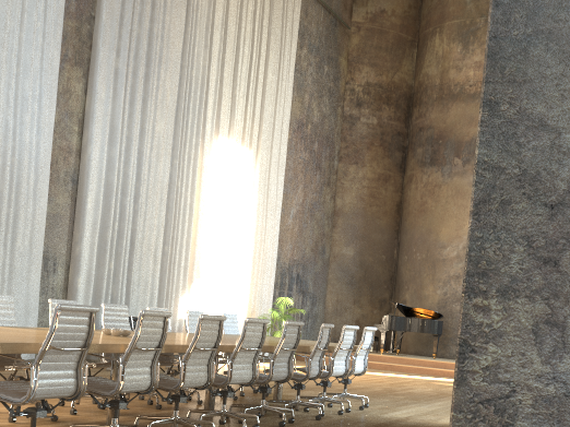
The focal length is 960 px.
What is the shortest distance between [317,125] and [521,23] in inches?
848

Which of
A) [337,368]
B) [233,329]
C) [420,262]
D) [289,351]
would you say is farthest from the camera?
[420,262]

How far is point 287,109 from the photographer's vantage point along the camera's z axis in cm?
2224

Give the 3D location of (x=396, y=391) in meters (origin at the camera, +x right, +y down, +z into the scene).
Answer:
(1.82, 2.88, 15.30)

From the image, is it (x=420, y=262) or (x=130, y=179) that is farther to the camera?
(x=420, y=262)

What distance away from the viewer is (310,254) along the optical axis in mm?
24452

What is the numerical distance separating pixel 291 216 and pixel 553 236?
2031 cm

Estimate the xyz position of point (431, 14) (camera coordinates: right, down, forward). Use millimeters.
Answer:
(3912, -5211, 26218)

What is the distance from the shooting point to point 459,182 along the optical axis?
24.5m

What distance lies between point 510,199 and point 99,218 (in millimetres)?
12881

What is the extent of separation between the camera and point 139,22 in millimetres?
16309

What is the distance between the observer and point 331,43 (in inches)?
987

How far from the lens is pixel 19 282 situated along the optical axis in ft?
44.6

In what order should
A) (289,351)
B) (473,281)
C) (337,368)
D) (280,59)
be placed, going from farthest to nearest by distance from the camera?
1. (280,59)
2. (337,368)
3. (289,351)
4. (473,281)

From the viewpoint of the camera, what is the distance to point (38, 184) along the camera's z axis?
45.5 ft

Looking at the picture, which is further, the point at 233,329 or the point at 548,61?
the point at 233,329

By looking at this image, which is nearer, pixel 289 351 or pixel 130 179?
pixel 289 351

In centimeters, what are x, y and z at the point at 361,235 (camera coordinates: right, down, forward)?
(209, 61, 2602)

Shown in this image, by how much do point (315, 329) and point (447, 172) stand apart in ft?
17.4

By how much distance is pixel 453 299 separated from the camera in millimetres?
24151

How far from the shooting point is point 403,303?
2547 cm

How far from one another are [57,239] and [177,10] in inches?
199

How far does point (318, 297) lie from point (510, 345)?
22.4 meters
